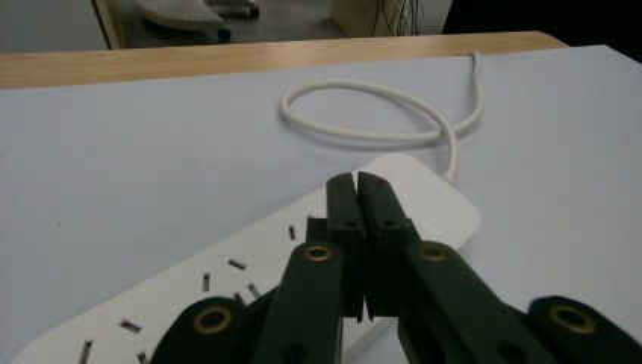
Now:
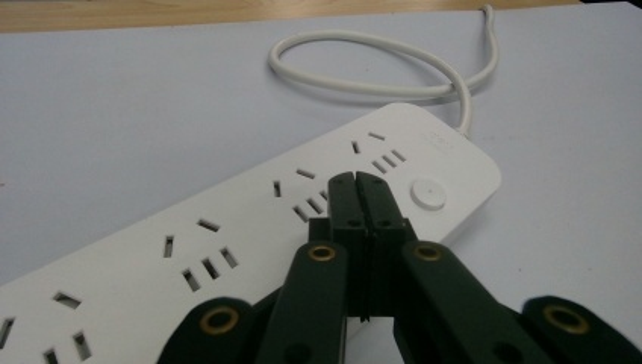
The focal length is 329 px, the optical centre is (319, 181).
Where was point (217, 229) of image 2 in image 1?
[244, 268]
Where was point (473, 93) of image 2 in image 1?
[459, 138]
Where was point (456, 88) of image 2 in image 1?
[445, 134]
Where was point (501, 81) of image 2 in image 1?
[487, 124]
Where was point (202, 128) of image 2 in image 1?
[223, 172]
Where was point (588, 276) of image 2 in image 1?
hidden
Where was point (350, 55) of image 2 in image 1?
[351, 102]
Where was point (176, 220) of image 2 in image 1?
[210, 260]
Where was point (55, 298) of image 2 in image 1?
[120, 324]
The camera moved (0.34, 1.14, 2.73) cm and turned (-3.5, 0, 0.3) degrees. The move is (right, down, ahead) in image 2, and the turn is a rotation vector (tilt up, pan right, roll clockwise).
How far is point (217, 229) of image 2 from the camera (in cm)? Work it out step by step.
In image 1: (244, 268)
Lens distortion: small
With the camera's turn undone = (244, 268) rotated by (3.5, 0, -0.3) degrees = (245, 247)
Disparity in x = 245 - 217 = 28 px
Pixels from centre = 245 - 319 = -74 px
Depth = (focal length · move right - pixels from centre · move ahead) / disparity = (329 · 0.34 - (-74) · 2.73) / 28 = (111.86 - (-202.02)) / 28 = 313.88 / 28 = 11.2 cm
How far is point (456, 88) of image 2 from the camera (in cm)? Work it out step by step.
In image 1: (445, 134)
Lens distortion: small
With the camera's turn undone = (445, 134) rotated by (3.5, 0, -0.3) degrees = (446, 113)
Disparity in y = 113 - 88 = 25 px
Pixels from centre = 113 - 181 = -68 px
Depth = (focal length · move down - pixels from centre · move ahead) / disparity = (329 · 1.14 - (-68) · 2.73) / 25 = (375.06 - (-185.64)) / 25 = 560.7 / 25 = 22.4 cm
